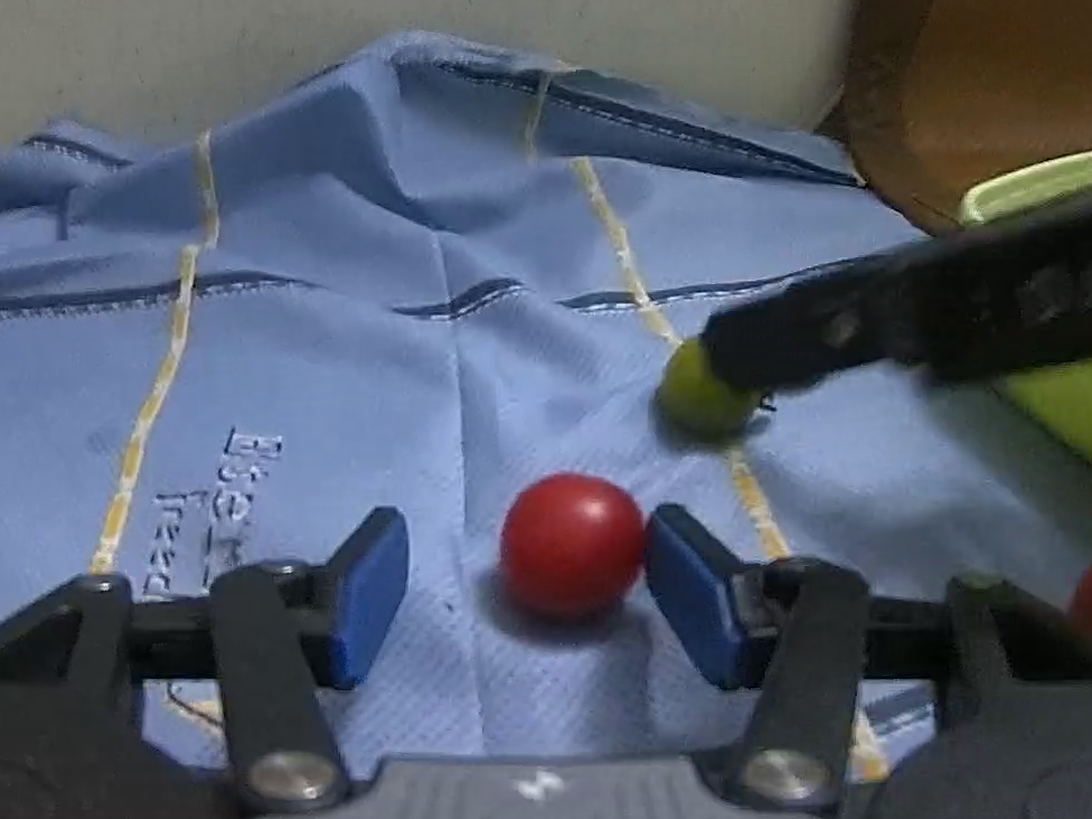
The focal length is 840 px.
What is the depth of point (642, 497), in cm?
18.9
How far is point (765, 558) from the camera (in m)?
0.175
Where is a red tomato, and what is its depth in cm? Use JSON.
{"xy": [572, 561], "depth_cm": 15.2}
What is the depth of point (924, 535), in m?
0.181
